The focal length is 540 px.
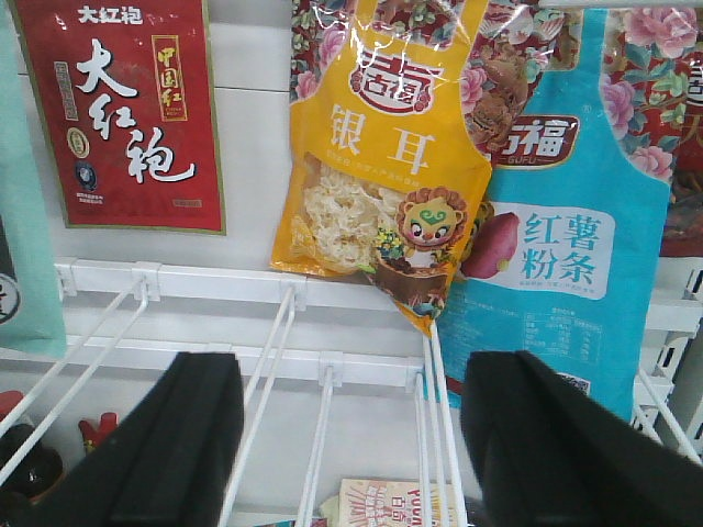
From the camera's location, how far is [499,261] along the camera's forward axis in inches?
17.31

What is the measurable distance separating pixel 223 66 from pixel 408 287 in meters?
0.249

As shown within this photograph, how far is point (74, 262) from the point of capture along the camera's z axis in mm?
548

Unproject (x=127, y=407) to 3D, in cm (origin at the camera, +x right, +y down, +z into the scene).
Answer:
(-26.5, 18.6, 65.3)

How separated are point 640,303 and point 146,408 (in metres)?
0.402

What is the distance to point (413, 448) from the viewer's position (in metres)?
0.666

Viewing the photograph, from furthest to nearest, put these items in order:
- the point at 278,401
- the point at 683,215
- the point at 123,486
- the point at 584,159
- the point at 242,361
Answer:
1. the point at 278,401
2. the point at 242,361
3. the point at 683,215
4. the point at 584,159
5. the point at 123,486

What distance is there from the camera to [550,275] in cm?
43.0

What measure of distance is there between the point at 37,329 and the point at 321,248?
0.254 meters

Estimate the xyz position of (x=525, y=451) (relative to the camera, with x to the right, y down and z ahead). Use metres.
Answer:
(0.027, 0.031, 0.085)

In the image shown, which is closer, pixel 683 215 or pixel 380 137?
pixel 380 137

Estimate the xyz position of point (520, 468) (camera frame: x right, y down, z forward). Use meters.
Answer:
(0.025, 0.033, 0.082)

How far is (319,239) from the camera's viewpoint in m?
0.481

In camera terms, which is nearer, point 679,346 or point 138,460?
point 138,460

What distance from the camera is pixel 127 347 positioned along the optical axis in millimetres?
589

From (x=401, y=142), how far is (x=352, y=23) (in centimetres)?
9.7

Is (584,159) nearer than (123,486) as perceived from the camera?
No

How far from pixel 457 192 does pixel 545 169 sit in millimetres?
66

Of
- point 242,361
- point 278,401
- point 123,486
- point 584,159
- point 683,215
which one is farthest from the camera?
point 278,401

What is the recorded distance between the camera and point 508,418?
9.3cm

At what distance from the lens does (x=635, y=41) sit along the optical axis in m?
0.352

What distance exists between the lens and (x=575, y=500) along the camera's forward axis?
76mm

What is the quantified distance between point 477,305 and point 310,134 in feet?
0.671
